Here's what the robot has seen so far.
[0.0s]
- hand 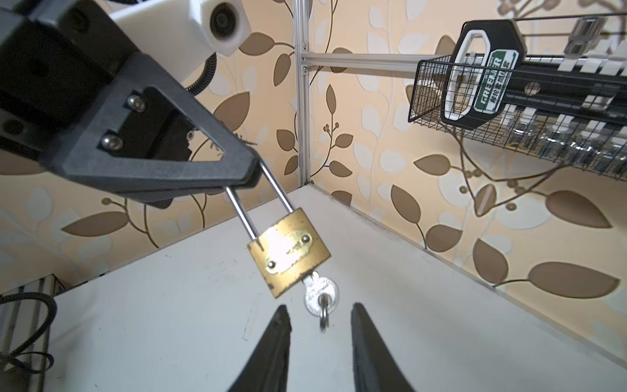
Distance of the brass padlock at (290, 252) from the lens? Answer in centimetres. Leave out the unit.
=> 9.7
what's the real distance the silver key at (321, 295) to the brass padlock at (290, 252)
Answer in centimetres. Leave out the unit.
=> 2.3
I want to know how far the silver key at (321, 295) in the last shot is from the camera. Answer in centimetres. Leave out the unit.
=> 9.8
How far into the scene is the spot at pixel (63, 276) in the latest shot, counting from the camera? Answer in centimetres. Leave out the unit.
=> 51.3
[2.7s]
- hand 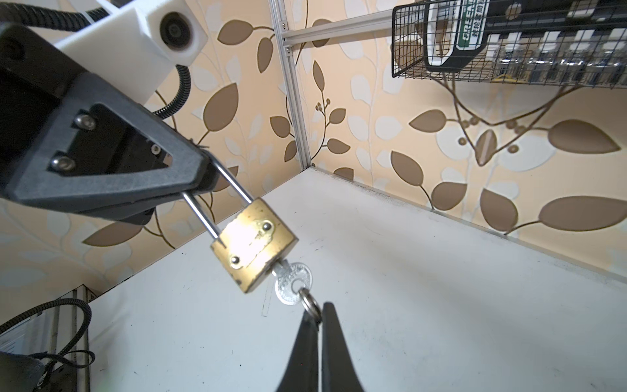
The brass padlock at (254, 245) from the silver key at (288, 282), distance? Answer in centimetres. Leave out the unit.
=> 2.1
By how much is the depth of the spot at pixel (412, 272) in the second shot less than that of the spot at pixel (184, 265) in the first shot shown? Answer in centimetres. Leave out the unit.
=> 8.4
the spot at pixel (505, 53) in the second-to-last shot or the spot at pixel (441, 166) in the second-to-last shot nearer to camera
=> spot at pixel (505, 53) in the second-to-last shot
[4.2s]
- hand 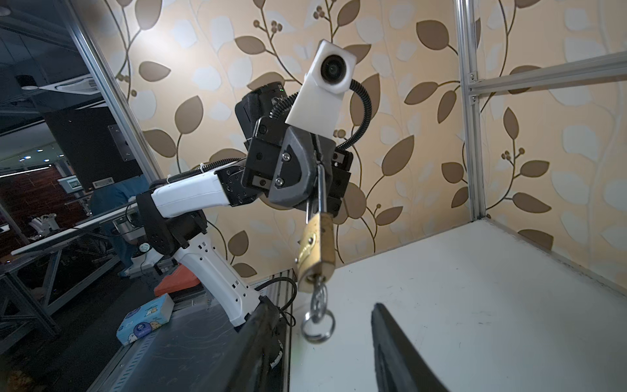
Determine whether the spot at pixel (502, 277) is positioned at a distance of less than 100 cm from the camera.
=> yes
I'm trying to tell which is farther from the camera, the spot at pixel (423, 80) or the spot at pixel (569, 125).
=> spot at pixel (423, 80)
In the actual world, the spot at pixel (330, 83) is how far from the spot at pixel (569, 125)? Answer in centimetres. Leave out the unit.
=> 61.1
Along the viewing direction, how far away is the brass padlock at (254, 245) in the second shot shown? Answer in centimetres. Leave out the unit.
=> 9.2
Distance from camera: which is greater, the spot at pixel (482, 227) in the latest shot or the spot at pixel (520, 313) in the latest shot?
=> spot at pixel (482, 227) in the latest shot
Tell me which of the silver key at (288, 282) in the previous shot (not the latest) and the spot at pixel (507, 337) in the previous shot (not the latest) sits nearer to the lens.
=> silver key at (288, 282) in the previous shot (not the latest)
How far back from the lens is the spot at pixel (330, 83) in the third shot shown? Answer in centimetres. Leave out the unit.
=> 19.3
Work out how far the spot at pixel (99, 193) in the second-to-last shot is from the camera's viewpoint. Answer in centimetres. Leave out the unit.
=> 10.1
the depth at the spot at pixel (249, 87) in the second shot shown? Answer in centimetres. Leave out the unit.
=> 69.7
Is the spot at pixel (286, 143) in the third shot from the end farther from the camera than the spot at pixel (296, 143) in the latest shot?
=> yes
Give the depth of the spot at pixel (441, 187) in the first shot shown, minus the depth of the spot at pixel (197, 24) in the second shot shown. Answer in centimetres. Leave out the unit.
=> 38.2
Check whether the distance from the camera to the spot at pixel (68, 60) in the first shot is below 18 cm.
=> yes
